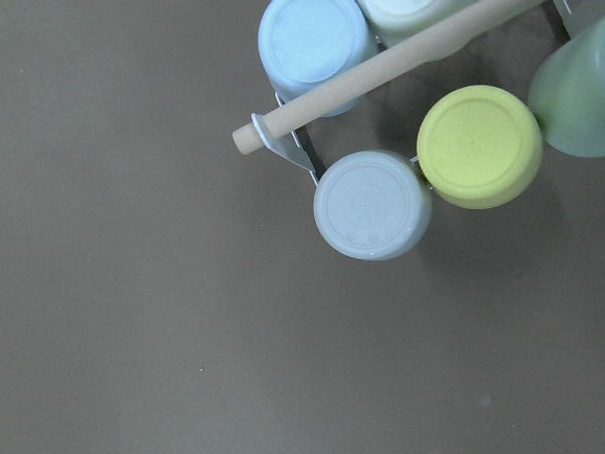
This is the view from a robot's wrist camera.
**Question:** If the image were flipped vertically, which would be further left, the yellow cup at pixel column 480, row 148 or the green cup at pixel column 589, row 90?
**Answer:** the yellow cup

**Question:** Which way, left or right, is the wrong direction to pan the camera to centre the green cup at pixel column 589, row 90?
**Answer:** left

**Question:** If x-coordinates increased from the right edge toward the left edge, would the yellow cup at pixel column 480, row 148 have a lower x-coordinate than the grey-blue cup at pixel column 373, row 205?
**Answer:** yes

